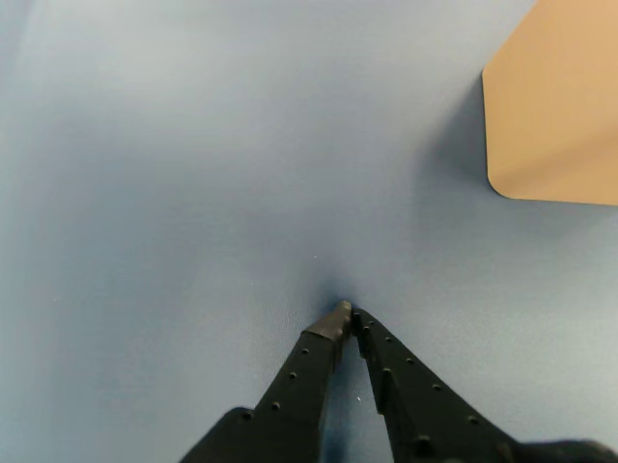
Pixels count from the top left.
Question: What is the depth value of the box near (561, 106)?
Answer: 4 in

Question: How far is point (149, 248) from where the picture was taken?
1) 3 in 2) 6 in
Answer: 2) 6 in

Question: Q: distance between the box near (561, 106) and point (83, 252)?
1) 7 in 2) 5 in
Answer: 1) 7 in

Question: Given point (104, 123) and point (519, 126), return the one closer to the camera.
1) point (104, 123) 2) point (519, 126)
Answer: 2) point (519, 126)

Question: Point (183, 211): more than 10 in from the lens or not?
1) No 2) Yes
Answer: 1) No

